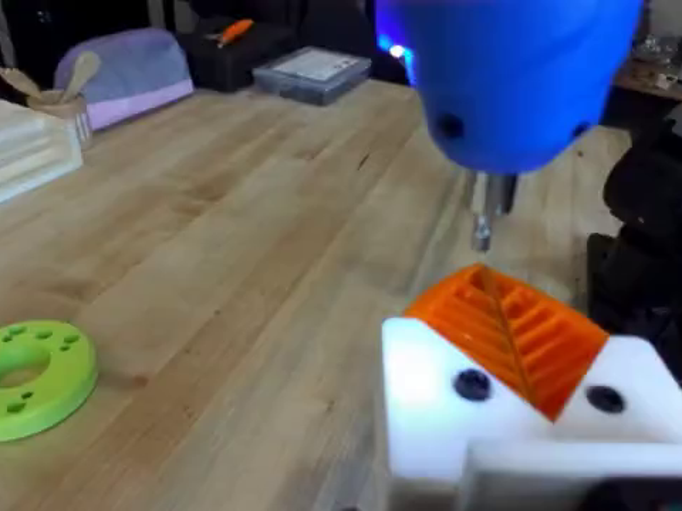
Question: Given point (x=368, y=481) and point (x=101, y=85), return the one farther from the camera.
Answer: point (x=101, y=85)

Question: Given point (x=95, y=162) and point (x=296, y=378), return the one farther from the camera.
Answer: point (x=95, y=162)

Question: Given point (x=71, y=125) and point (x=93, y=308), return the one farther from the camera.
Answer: point (x=71, y=125)

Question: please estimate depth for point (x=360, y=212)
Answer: 57.8 centimetres

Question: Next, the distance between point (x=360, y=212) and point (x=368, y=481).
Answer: 32.2 centimetres

